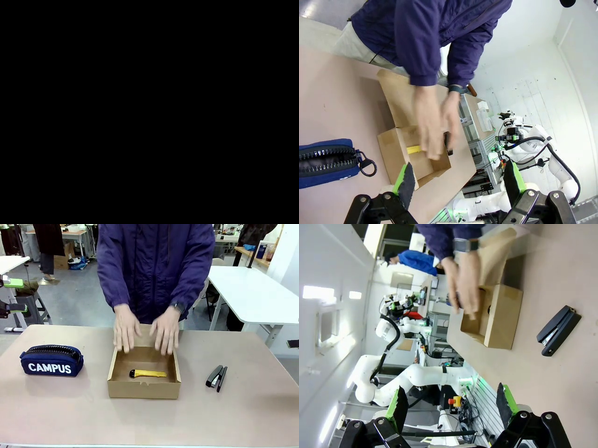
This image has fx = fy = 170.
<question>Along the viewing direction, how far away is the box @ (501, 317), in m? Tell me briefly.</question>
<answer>Around 0.46 meters.</answer>
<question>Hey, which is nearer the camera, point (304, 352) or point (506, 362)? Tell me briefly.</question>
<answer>Pretty sure it's point (506, 362).</answer>
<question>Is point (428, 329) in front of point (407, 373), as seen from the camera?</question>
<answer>No</answer>
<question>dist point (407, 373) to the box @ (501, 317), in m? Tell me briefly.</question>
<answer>0.63 meters or so.</answer>
